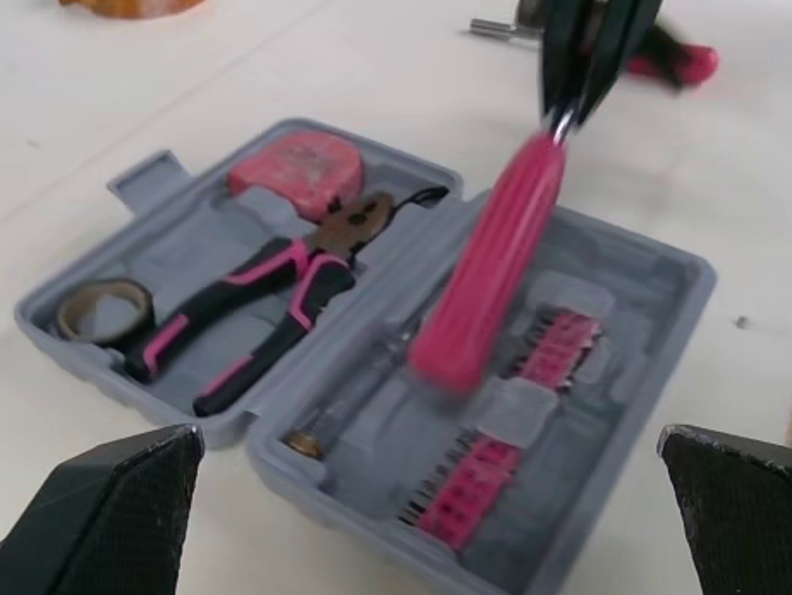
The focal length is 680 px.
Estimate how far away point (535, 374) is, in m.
0.264
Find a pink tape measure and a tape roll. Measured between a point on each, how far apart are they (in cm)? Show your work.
Pink tape measure: pixel (284, 165), depth ≈ 35.0 cm
Tape roll: pixel (97, 306), depth ≈ 29.9 cm
Gap across the image ≈ 11.1 cm
Depth gap = 35.0 - 29.9 = 5.1 cm
Straight-line distance = sqrt(gap across the image^2 + depth gap^2) = sqrt(11.1^2 + 5.1^2) = 12.2 cm
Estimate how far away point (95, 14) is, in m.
0.521
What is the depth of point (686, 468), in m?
0.098
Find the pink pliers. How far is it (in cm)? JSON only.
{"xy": [224, 300], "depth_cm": 29.4}
